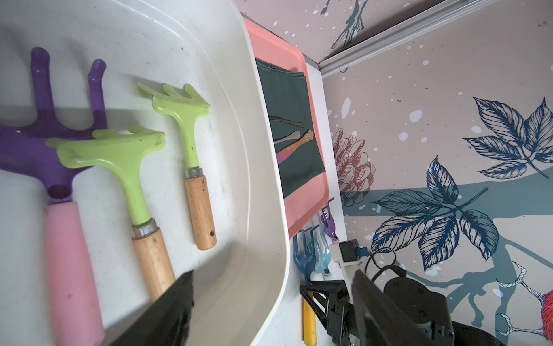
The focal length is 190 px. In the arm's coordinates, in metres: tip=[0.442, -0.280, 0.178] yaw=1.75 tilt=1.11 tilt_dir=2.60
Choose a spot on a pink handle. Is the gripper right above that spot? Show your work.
Pink handle: pixel (77, 326)
Spot straight below the gripper: (156, 255)
Offset right in the image ≈ -0.042 m
Offset up in the image ≈ -0.038 m
Image right, in the arm's axes = (cos(yaw), sin(yaw)) = (cos(1.75), sin(1.75)) = (-0.178, 0.984)
Image up, in the arm's axes = (-sin(yaw), cos(yaw)) = (-0.984, -0.178)
Move = offset right * image right + offset up * image up = -0.042 * (-0.178, 0.984) + (-0.038) * (-0.984, -0.178) = (0.045, -0.035) m
Goal = tip + move = (0.442, -0.280) + (0.045, -0.035) = (0.487, -0.315) m
Distance to move = sqrt(0.045^2 + (-0.035)^2) = 0.057 m
Lined up (within 0.02 m)? 0.057 >= 0.02, so no
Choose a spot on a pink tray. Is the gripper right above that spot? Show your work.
Pink tray: pixel (273, 51)
Spot straight below the gripper: (156, 255)
Offset right in the image ≈ 0.189 m
Offset up in the image ≈ 0.366 m
Image right, in the arm's axes = (cos(yaw), sin(yaw)) = (cos(1.75), sin(1.75)) = (-0.178, 0.984)
Image up, in the arm's axes = (-sin(yaw), cos(yaw)) = (-0.984, -0.178)
Move = offset right * image right + offset up * image up = 0.189 * (-0.178, 0.984) + 0.366 * (-0.984, -0.178) = (-0.394, 0.121) m
Goal = tip + move = (0.442, -0.280) + (-0.394, 0.121) = (0.048, -0.159) m
Distance to move = sqrt((-0.394)^2 + 0.121^2) = 0.412 m
Lined up (within 0.02 m)? 0.412 >= 0.02, so no
